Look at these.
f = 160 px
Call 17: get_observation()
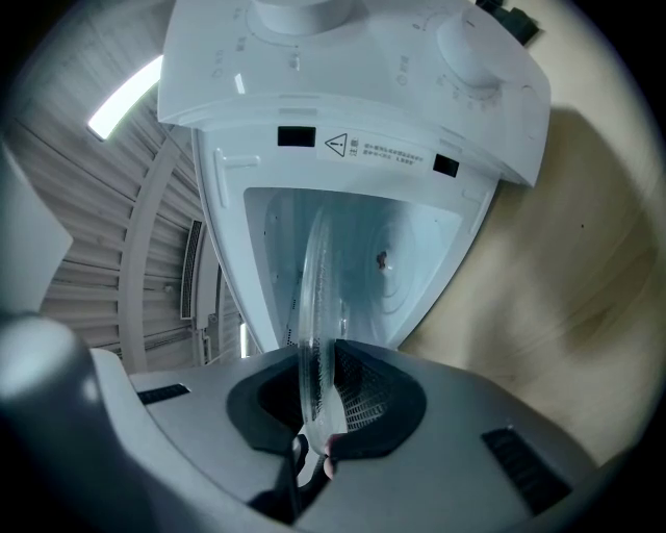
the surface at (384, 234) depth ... 286 millimetres
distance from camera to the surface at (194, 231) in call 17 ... 1828 millimetres
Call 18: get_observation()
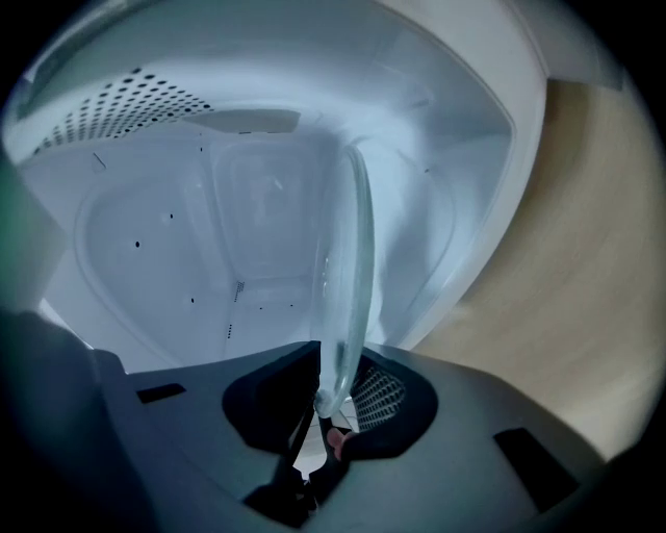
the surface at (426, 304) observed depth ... 72 millimetres
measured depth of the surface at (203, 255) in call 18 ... 213 millimetres
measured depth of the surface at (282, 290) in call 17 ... 325 millimetres
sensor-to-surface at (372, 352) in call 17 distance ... 84 millimetres
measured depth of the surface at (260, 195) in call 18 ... 234 millimetres
